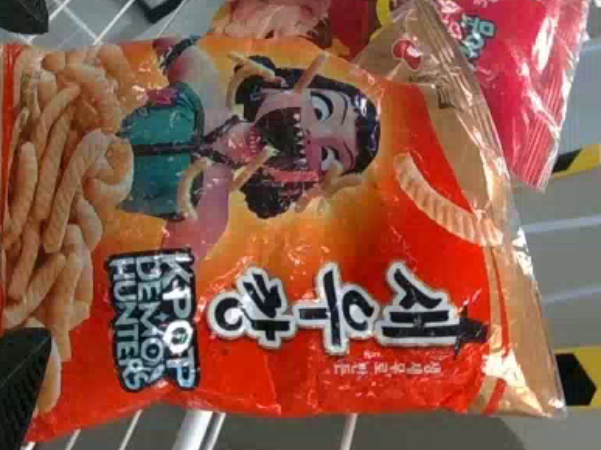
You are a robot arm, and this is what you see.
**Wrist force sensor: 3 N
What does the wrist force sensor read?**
3 N

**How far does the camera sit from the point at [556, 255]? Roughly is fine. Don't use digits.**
one hundred fifty-six centimetres

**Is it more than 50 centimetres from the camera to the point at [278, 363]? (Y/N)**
N

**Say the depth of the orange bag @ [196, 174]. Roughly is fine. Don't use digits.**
twenty-three centimetres

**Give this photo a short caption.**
Shiny snack bags near a gripper

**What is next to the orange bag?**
A red bag is next to the orange bag, at the upper right.

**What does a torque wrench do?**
It tightens a bolt or nut to a set torque.

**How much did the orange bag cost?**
Can't tell from the photo.

